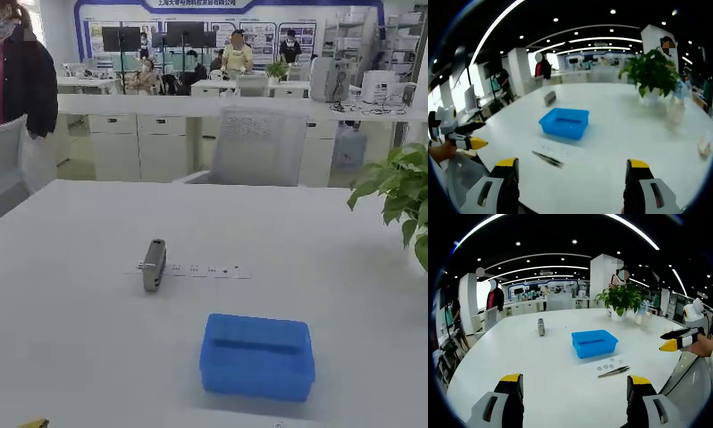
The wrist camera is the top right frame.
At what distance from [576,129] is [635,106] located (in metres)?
0.374

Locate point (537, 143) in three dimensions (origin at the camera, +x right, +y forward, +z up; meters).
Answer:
(-0.125, 0.316, -0.108)

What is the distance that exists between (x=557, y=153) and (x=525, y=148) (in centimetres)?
12.6

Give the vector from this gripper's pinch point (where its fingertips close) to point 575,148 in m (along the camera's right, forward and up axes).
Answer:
(0.008, 0.151, -0.046)

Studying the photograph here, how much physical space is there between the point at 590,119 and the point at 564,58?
599.2 cm

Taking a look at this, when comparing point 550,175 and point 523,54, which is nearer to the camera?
point 550,175

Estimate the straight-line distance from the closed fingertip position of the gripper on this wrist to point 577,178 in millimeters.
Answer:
116

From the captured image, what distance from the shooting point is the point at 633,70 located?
0.405 metres

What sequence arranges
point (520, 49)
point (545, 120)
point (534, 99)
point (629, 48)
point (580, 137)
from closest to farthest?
point (580, 137) < point (545, 120) < point (534, 99) < point (520, 49) < point (629, 48)

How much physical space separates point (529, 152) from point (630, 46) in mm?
5861

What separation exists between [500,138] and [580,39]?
16.095ft

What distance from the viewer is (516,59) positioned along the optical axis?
303.1 centimetres

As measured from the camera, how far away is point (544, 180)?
18.9 cm

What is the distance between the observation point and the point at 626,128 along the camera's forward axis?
1.015 feet

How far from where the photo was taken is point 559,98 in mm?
677

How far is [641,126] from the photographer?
11.81 inches

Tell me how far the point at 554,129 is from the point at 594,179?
216 mm

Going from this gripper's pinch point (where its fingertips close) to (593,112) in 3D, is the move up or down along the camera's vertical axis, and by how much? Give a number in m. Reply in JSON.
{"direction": "up", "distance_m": 0.068}

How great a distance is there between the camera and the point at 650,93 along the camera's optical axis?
38.1 cm

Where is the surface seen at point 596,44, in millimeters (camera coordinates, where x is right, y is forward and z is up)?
(1356, 3960, 3721)

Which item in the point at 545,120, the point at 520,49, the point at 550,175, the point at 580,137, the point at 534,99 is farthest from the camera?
the point at 520,49

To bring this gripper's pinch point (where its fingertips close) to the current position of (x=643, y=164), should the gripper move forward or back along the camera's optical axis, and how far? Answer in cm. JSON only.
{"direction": "back", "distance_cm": 5.7}

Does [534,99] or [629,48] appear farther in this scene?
[629,48]

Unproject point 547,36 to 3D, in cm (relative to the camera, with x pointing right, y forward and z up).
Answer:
(-98.3, 280.4, 311.2)

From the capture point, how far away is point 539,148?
292mm

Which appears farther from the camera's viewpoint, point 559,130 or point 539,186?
point 559,130

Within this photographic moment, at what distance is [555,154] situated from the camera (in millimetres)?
264
